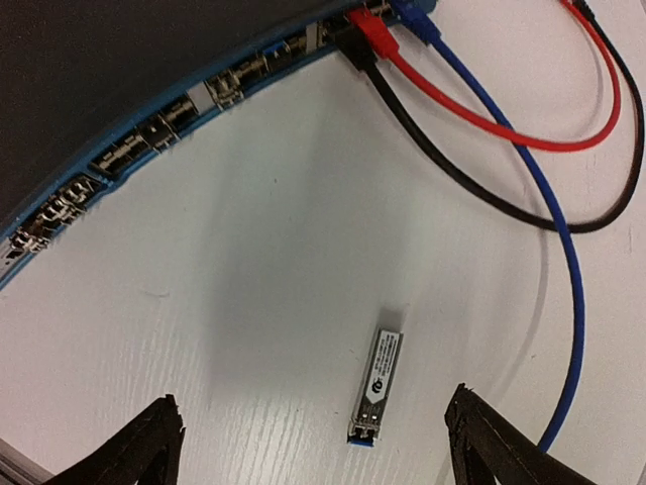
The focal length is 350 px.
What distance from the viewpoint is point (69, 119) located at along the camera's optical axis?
13.3cm

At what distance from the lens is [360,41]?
152 millimetres

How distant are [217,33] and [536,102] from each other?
0.20 meters

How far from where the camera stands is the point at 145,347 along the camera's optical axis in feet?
0.53

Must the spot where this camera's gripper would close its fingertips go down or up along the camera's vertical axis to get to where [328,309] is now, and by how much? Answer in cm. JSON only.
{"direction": "up", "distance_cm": 2.0}

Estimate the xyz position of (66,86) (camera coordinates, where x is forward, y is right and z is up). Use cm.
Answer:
(13.6, -13.0, 8.2)

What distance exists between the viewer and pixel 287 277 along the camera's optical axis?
6.61 inches

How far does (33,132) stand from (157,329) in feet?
0.41

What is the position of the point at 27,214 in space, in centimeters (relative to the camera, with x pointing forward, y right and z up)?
(13.0, -14.2, 1.4)

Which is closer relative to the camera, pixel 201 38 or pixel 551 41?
pixel 201 38

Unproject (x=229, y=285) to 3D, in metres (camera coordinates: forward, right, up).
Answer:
(0.167, -0.043, -0.021)

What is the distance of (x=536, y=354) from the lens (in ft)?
0.54

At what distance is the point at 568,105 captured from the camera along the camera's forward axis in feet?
0.60

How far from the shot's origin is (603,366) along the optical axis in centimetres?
16.4

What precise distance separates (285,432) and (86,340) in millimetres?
121

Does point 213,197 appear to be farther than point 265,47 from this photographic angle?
Yes

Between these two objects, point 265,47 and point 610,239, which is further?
point 610,239

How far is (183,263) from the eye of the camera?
6.61 inches

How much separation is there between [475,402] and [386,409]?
8.9cm

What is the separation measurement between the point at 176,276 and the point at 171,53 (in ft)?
0.36

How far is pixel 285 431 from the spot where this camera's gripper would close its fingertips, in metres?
0.08

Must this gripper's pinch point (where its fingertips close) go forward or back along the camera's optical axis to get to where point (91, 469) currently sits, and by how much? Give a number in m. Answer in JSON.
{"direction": "back", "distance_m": 0.040}

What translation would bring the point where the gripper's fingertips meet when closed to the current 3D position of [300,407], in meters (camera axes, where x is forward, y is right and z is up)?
(0.067, -0.007, -0.030)

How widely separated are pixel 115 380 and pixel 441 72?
0.26 m

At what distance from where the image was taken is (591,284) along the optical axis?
0.557 ft
